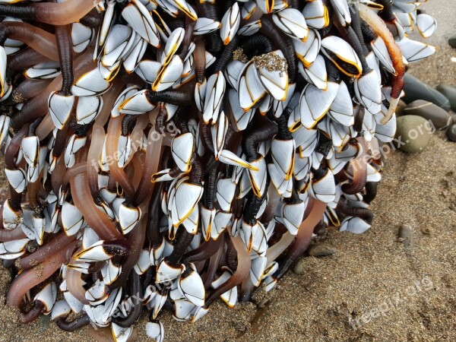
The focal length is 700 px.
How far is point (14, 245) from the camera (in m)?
0.719
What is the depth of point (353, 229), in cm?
77.0
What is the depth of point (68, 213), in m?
0.657
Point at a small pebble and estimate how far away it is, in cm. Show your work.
Position in the image: (429, 113)
Edges: (407, 105), (451, 121)
Size in pixels = √((451 - 407)² + (121 - 105)²) = 47 px
Physical size ≈ 5.8 cm
Distance = focal length · physical size / size in pixels = 700 · 5.8 / 47 = 86.4 cm
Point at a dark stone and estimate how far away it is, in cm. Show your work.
Position in the image: (422, 93)
Edges: (405, 84), (449, 105)
Size in pixels = √((449 - 405)² + (105 - 84)²) = 49 px
Physical size ≈ 6.2 cm
Distance = focal length · physical size / size in pixels = 700 · 6.2 / 49 = 88.6 cm
